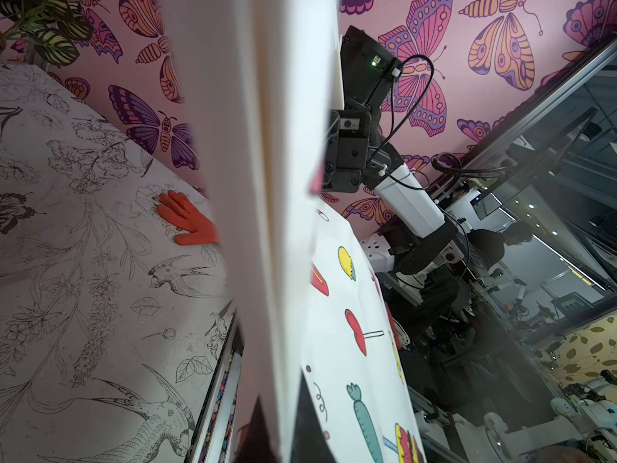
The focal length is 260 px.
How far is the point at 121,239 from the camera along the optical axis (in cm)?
46.3

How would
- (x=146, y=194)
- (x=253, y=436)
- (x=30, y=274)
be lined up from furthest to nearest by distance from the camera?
1. (x=146, y=194)
2. (x=30, y=274)
3. (x=253, y=436)

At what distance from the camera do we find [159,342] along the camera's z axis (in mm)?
403

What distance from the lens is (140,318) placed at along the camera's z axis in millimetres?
404

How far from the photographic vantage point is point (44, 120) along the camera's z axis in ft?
1.630

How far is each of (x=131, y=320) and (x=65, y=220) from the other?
0.204m

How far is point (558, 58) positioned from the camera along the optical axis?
1.943 ft

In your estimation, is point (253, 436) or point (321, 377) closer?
point (253, 436)

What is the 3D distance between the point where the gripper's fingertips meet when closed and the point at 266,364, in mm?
37

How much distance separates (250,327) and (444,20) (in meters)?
0.729

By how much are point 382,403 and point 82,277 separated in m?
0.455

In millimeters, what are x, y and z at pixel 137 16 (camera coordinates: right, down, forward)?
(-397, -468, 560)

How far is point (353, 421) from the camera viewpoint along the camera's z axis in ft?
0.399

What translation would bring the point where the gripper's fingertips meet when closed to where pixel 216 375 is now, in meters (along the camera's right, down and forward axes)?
(-0.151, 0.183, 0.343)

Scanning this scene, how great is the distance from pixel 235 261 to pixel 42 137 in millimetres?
686

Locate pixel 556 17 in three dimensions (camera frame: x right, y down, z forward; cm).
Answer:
(49.3, -40.0, 56.1)

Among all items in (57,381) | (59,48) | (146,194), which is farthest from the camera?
(146,194)

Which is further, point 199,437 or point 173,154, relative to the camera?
point 173,154

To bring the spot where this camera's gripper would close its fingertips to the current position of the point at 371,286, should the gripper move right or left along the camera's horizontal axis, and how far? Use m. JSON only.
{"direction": "right", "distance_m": 0.063}

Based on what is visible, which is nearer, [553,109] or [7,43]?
[7,43]

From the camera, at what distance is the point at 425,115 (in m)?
0.652

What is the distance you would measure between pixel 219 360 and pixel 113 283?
0.219 m

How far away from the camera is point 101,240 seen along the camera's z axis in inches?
17.16

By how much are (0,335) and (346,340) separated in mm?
412

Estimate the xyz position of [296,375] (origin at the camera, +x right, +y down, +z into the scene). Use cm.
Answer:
(-0.3, 3.4, 6.7)

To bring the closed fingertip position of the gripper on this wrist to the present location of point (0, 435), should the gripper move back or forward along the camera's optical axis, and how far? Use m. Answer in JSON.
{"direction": "forward", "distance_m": 0.145}

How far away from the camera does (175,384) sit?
0.385 meters
